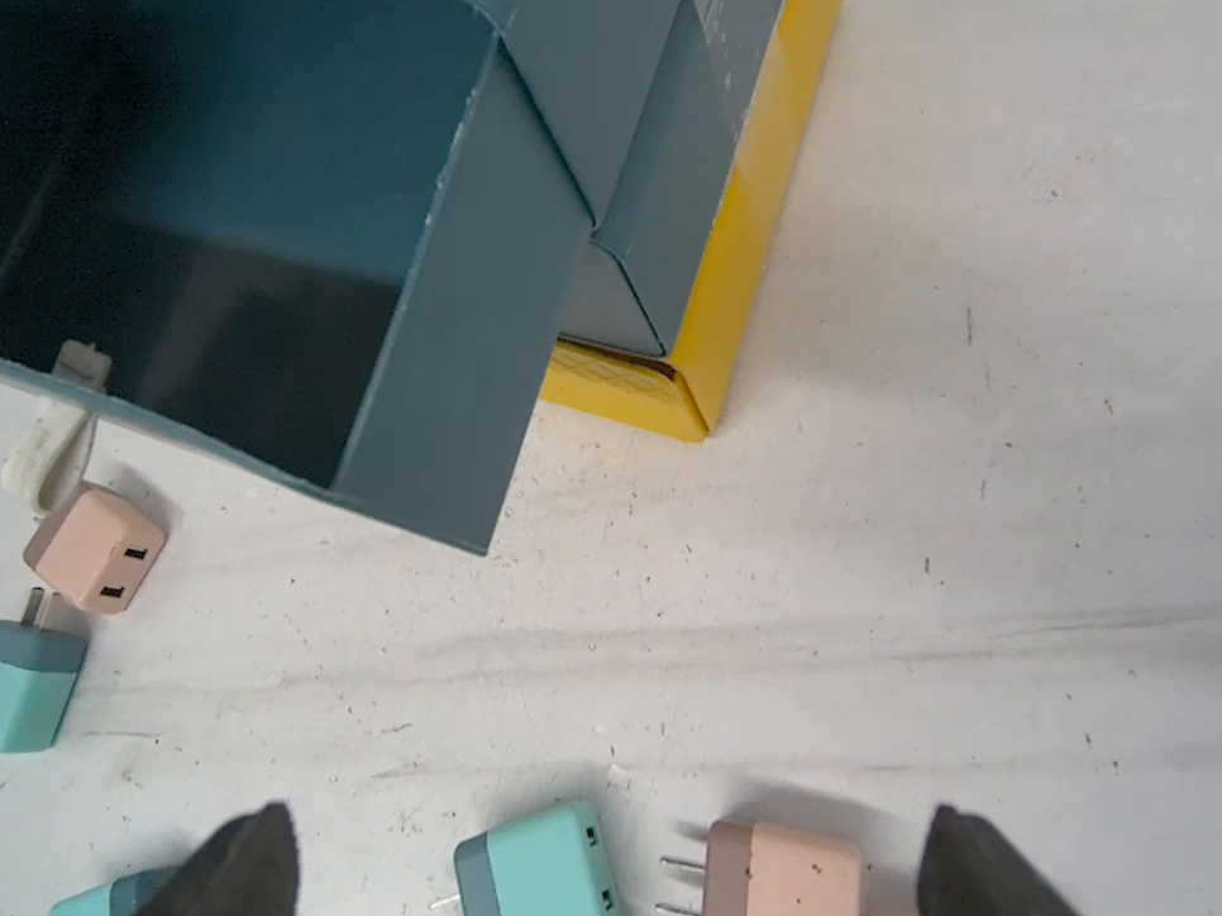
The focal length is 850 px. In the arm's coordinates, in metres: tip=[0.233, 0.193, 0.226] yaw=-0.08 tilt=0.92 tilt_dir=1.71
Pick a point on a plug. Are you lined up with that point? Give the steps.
Plug: pixel (784, 879)
Where the gripper would land if it went straight down: (786, 818)
Offset right in the image ≈ 0.001 m
Offset up in the image ≈ -0.015 m
Image right, in the arm's axes = (cos(yaw), sin(yaw)) = (cos(-0.08), sin(-0.08)) = (0.997, -0.080)
Image up, in the arm's axes = (-sin(yaw), cos(yaw)) = (0.080, 0.997)
Move = offset right × image right + offset up × image up = 0.001 × (0.997, -0.080) + (-0.015) × (0.080, 0.997) = (0.000, -0.015) m
Target = tip + move = (0.233, 0.193) + (0.000, -0.015) = (0.233, 0.178) m
Distance to move = √(0.000² + (-0.015)²) = 0.015 m
Lined up (within 0.02 m)? 0.015 < 0.02, so yes
